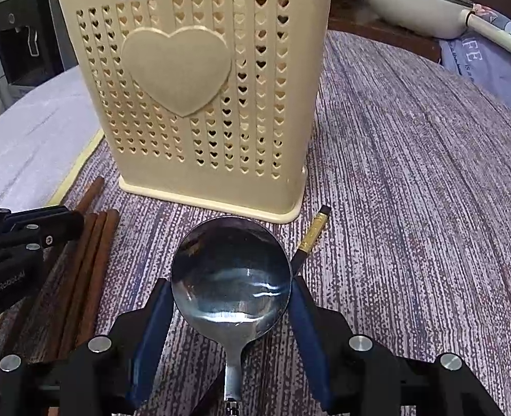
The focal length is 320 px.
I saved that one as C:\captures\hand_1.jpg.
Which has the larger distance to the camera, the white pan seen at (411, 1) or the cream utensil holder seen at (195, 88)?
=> The white pan.
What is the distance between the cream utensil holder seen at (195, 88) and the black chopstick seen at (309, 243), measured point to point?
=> 107 mm.
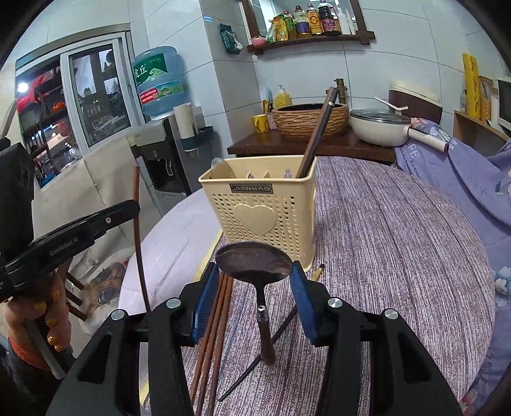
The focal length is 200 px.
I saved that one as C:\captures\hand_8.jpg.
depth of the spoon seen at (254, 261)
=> 112 mm.
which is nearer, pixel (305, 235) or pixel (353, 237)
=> Pixel (305, 235).
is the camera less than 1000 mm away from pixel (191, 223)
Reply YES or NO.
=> YES.
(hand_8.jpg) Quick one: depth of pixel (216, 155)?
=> 1101 mm.
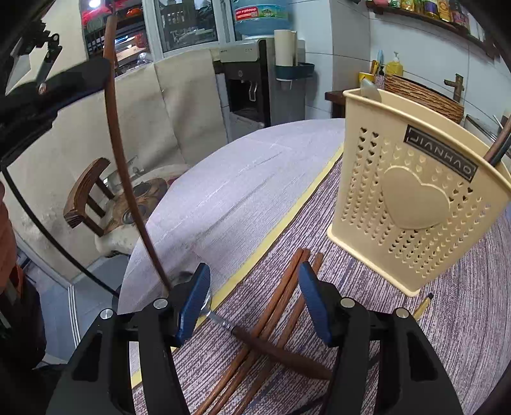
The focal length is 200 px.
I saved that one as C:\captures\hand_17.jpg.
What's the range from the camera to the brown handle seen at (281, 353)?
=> 134 mm.
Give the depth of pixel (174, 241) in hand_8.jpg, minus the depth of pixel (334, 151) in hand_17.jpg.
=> 74 mm.
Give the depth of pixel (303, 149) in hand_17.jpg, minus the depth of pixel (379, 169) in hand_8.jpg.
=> -149 mm.
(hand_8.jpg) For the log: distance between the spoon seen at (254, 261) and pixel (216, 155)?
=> 1082 mm.
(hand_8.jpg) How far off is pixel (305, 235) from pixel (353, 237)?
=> 130 mm.
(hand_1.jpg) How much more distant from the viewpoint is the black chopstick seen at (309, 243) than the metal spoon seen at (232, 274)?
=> 77 mm.
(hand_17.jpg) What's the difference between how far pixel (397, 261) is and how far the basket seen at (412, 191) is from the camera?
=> 42 mm.
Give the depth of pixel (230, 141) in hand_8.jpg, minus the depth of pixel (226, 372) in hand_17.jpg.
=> 873 mm.
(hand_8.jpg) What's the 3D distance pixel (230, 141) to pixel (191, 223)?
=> 692 mm.
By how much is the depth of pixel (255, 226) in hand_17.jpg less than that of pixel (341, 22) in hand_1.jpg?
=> 359 mm.
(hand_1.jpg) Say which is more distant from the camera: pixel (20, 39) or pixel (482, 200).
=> Pixel (20, 39).
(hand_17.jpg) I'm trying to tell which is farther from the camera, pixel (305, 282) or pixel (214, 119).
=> Pixel (214, 119).
